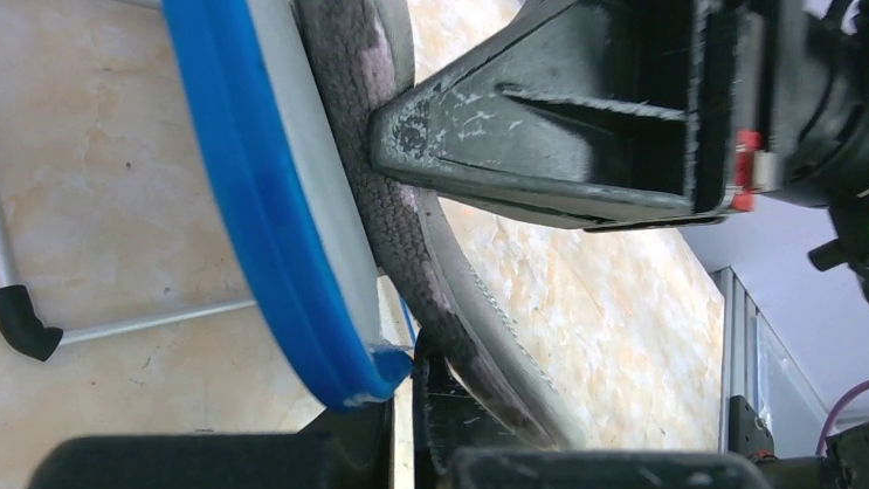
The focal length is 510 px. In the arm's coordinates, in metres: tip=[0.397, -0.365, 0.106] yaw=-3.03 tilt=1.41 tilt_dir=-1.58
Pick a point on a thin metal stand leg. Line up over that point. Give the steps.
Thin metal stand leg: at (8, 291)
Where the gripper would land: (282, 408)
Gap right in the picture ≈ -0.102 m
Gap up in the picture ≈ 0.020 m
Picture right, in the arm's axes = (cos(yaw), sin(yaw)) = (cos(-3.03), sin(-3.03)) = (-0.994, -0.111)
Picture up, in the arm's axes = (-sin(yaw), cos(yaw)) = (0.111, -0.994)
Move = gap right × picture right + gap up × picture up = -0.102 × (-0.994, -0.111) + 0.020 × (0.111, -0.994) = (0.104, -0.009) m
New position = tip + move = (0.397, -0.365) + (0.104, -0.009) = (0.501, -0.374) m
Length of the move = √(0.104² + (-0.009)²) = 0.104 m
Lined up before moving (within 0.02 m)? 0.104 ≥ 0.02, so no
